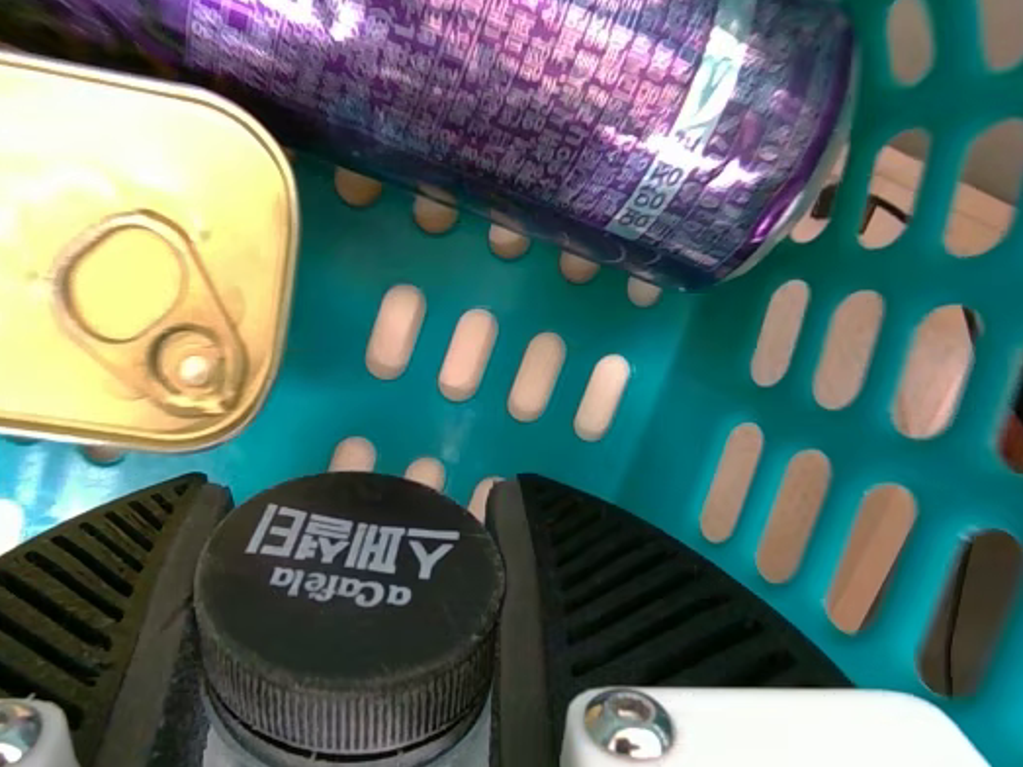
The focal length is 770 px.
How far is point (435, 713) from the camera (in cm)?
9.1
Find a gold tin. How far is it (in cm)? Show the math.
Pixel: (4, 229)
Opposite edges: (4, 434), (50, 63)
Size in pixels = √((50 − 4)² + (434 − 63)²) = 374 px
True size ≈ 5.6 cm
Depth = focal length × true size / size in pixels = 770 × 5.6 / 374 = 11.5 cm
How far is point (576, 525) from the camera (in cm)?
11.0
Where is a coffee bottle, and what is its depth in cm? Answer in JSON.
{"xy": [349, 607], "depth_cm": 9.5}
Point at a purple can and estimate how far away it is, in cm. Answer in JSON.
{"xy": [570, 110], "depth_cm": 11.7}
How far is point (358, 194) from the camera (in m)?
0.168
